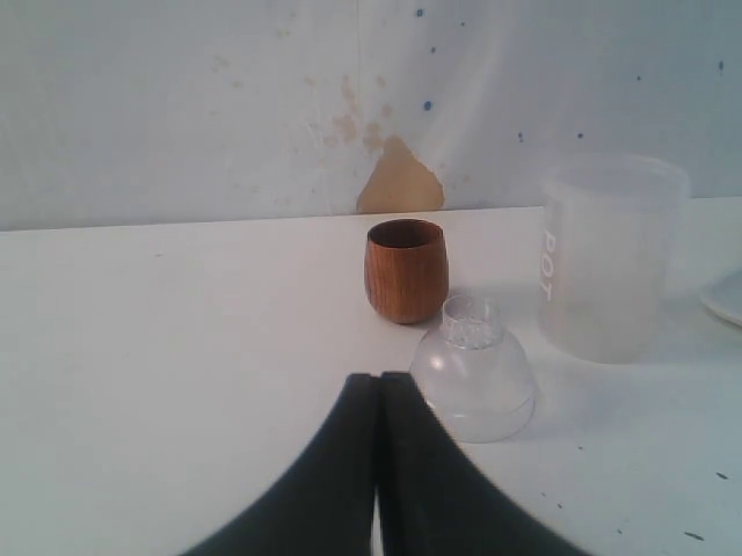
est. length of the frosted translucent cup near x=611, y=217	0.163m
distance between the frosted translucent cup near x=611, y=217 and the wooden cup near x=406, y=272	0.162m
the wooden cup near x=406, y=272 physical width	0.072m
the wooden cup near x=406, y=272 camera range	0.472m
